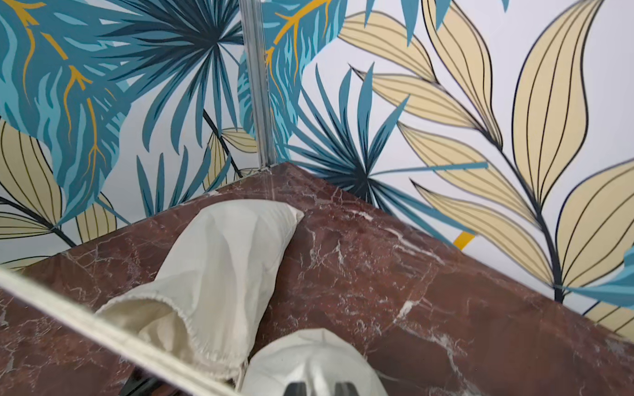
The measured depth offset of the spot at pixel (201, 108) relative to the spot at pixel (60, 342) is 306 millimetres.
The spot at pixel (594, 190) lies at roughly 371 millimetres from the camera.
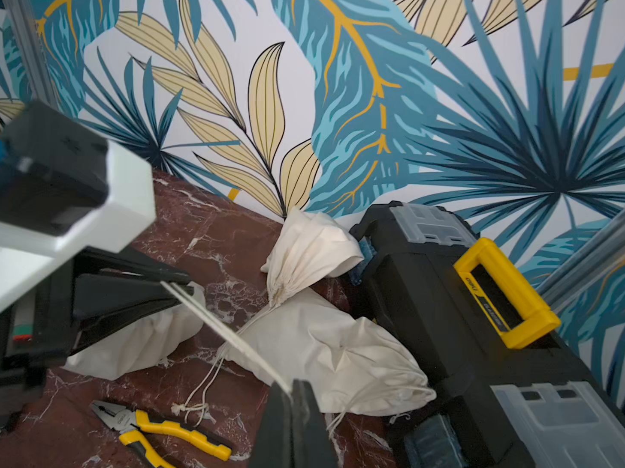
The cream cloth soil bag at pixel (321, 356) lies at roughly 383 millimetres from the camera.
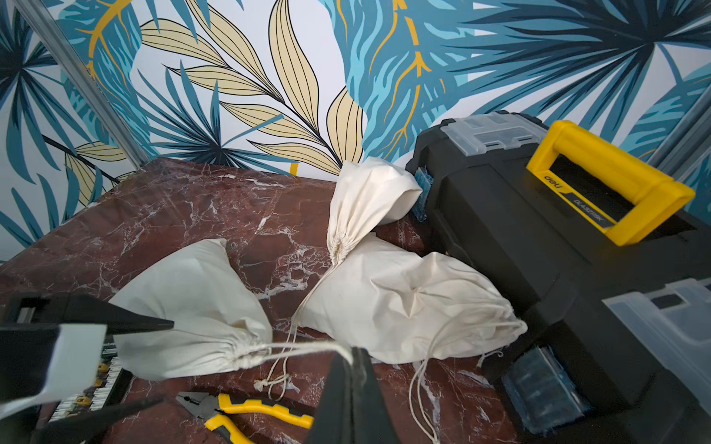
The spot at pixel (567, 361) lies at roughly 190 millimetres from the camera.
